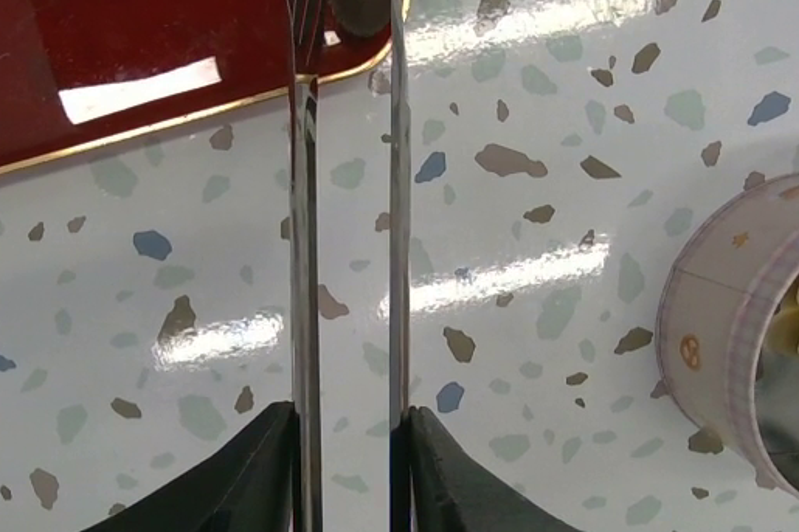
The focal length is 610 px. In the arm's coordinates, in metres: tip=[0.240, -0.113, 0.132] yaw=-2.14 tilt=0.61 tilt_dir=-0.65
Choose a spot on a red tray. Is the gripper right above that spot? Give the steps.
Red tray: at (58, 47)
Spot straight below the gripper: (345, 307)
Offset right in the image ≈ -0.108 m
Offset up in the image ≈ 0.103 m
Image right, in the arm's axes = (cos(yaw), sin(yaw)) = (cos(-2.14), sin(-2.14)) = (-0.539, -0.842)
Image up, in the arm's axes = (-sin(yaw), cos(yaw)) = (0.842, -0.539)
Move = offset right × image right + offset up × image up = -0.108 × (-0.539, -0.842) + 0.103 × (0.842, -0.539) = (0.145, 0.035) m
New position = tip + move = (0.240, -0.113) + (0.145, 0.035) = (0.385, -0.078) m
Distance to move = √(0.145² + 0.035²) = 0.149 m
Lined up (within 0.02 m)? 0.149 ≥ 0.02, so no
